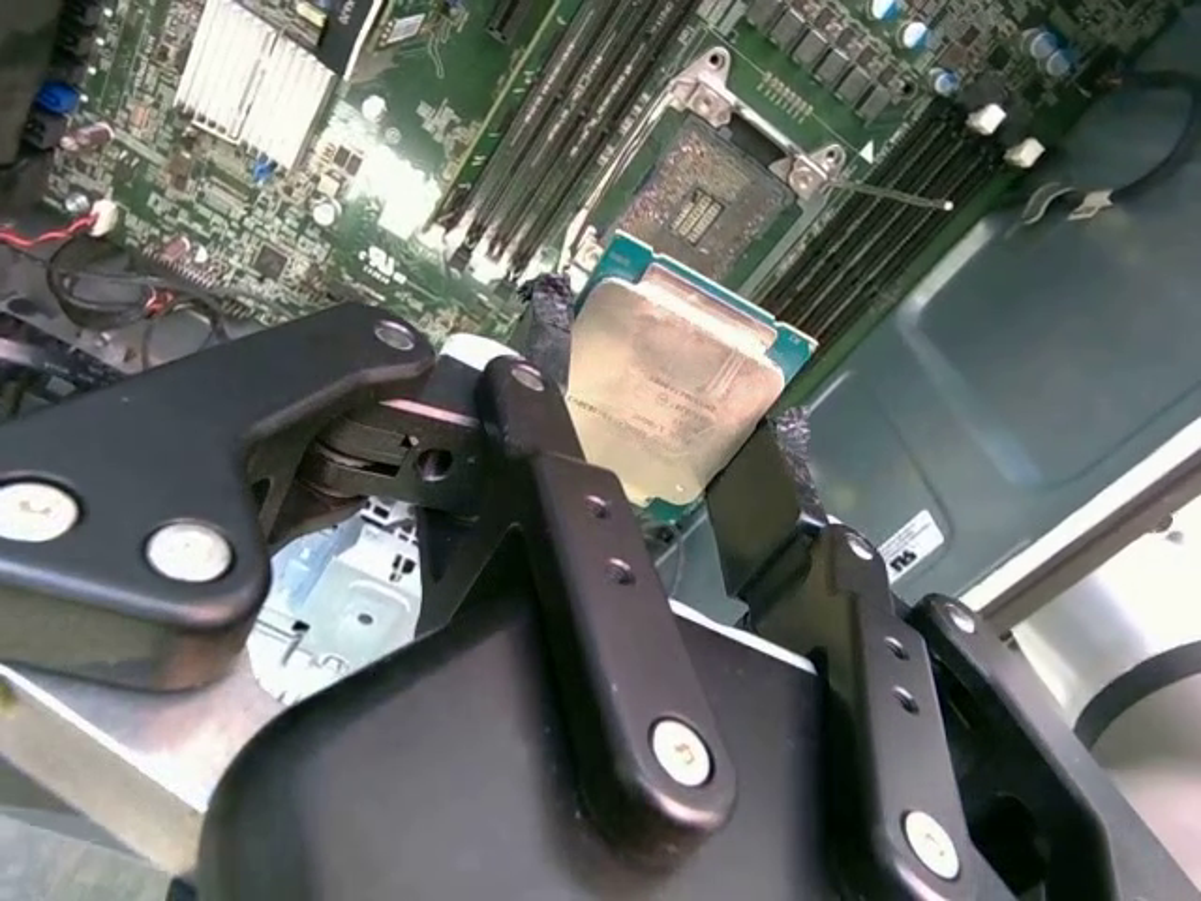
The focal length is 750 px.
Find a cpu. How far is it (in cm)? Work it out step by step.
Pixel: (674, 385)
Endpoints: (571, 332), (748, 434)
Size in pixels = √((748 − 571)² + (434 − 332)²) = 204 px
True size ≈ 4.1 cm
Depth = focal length × true size / size in pixels = 750 × 4.1 / 204 = 15.1 cm
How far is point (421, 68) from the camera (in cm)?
26.3
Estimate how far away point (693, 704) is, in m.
0.067
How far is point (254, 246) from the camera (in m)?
0.300
